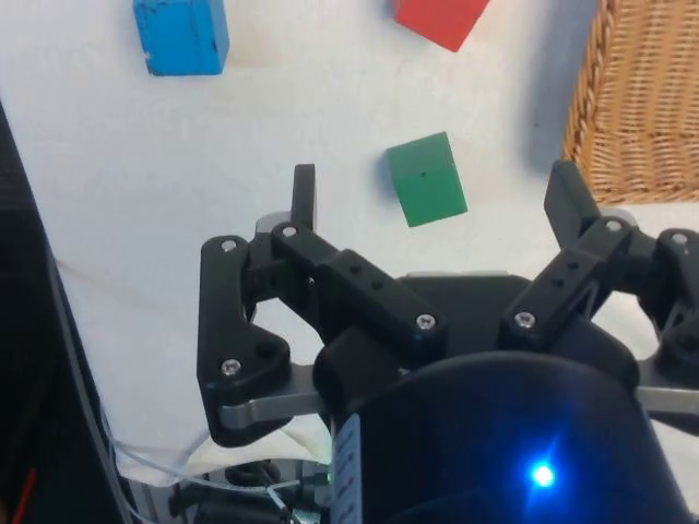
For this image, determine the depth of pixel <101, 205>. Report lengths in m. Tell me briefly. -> Relative to the camera, pixel <101, 205> sits at a depth of 0.582 metres.
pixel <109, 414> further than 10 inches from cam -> Yes
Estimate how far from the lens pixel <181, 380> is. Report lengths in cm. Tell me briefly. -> Pixel <181, 380> has a depth from the camera of 73.6 centimetres.
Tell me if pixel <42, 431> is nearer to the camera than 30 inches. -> No
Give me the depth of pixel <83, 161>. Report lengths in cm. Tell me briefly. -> The camera is separated from pixel <83, 161> by 55.2 centimetres.
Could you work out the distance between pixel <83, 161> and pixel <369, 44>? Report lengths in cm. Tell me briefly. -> Measured in 3D, the distance from pixel <83, 161> to pixel <369, 44> is 25.3 centimetres.
